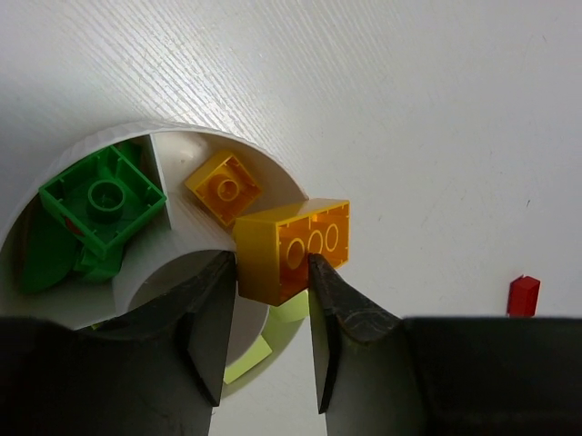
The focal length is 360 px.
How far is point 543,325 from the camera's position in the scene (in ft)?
0.11

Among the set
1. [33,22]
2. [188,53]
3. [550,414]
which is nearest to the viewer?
[550,414]

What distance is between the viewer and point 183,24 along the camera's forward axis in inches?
8.50

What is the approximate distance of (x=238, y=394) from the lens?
0.33 m

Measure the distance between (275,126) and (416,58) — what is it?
0.478 feet

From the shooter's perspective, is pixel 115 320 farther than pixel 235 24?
No

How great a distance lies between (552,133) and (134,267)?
1.681 feet

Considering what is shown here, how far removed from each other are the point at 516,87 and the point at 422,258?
0.694 ft

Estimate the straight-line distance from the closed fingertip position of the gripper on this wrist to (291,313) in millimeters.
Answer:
65

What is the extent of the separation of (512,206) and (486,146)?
11.1 centimetres

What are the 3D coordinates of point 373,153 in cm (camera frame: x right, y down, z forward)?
(7.9, -6.1, 31.6)

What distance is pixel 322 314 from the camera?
0.09m

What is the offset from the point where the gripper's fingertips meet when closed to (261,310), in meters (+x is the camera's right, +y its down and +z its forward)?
(-0.005, 0.022, 0.007)

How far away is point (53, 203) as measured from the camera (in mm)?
130

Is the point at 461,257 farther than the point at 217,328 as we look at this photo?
Yes

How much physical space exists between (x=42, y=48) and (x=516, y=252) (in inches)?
21.93

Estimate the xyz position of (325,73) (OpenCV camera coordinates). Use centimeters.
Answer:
(3.1, -11.3, 27.1)

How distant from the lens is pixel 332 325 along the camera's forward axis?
79 millimetres

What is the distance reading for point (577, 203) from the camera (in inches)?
20.90

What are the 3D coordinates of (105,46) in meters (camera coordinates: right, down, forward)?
(-0.101, -0.099, 0.201)

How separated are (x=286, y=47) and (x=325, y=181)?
10.7 centimetres

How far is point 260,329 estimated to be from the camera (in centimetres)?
15.6

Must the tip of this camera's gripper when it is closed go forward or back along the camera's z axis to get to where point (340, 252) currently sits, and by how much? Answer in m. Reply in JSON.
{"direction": "forward", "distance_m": 0.022}

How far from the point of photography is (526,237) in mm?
489

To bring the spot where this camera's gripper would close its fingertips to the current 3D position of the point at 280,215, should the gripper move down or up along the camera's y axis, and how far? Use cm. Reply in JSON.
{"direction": "up", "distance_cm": 1.9}

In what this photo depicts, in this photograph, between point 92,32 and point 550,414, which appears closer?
point 550,414

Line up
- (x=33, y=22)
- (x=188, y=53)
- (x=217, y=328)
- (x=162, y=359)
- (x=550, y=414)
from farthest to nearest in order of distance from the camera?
(x=188, y=53), (x=33, y=22), (x=217, y=328), (x=162, y=359), (x=550, y=414)
